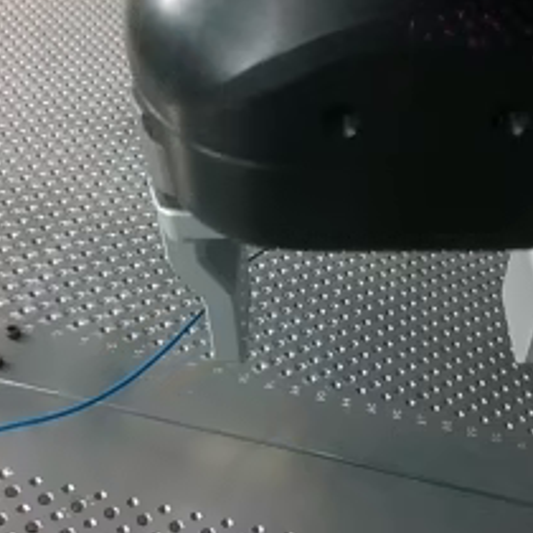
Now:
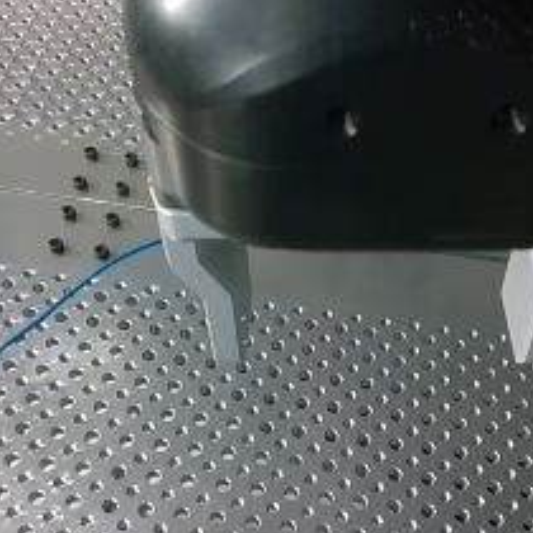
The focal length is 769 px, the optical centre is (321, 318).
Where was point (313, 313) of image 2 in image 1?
[180, 514]
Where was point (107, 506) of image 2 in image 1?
out of view
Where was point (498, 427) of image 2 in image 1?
out of view
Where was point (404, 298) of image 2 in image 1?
[281, 505]
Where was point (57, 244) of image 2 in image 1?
out of view
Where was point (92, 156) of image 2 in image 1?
out of view
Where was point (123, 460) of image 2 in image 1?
out of view
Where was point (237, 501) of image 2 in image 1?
out of view
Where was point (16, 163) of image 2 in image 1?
out of view
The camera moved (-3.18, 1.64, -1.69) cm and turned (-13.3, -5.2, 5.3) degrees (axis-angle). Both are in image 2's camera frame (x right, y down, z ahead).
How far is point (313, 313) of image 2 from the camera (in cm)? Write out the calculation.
In image 1: (180, 514)
Lens distortion: small
Without the rotation = (180, 514) rotated by (13.3, 5.2, -5.3) degrees = (264, 339)
Shift in x = 264 − 313 = -49 px
Pixels from centre = 264 − 321 = -57 px
Depth = (focal length × move right − pixels from centre × move ahead) / shift = (769 × (-3.18) − (-57) × (-1.69)) / (-49) = (-2445.42 − 96.33) / (-49) = -2541.75 / (-49) = 51.9 cm
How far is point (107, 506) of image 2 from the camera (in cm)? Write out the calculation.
In image 1: out of view, so can't triangulate
Estimated depth ≈ 43.1 cm
